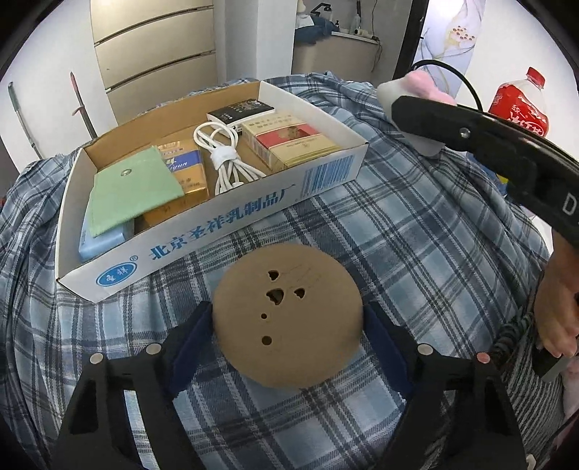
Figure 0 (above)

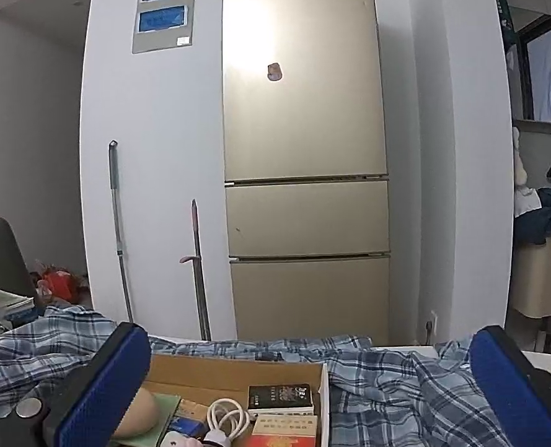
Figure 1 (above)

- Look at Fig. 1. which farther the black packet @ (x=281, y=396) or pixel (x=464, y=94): Pixel (x=464, y=94)
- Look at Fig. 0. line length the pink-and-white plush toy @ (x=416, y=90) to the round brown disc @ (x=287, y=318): 12.7 cm
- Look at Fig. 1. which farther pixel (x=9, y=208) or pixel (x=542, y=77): Pixel (x=9, y=208)
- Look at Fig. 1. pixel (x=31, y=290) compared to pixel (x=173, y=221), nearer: Pixel (x=31, y=290)
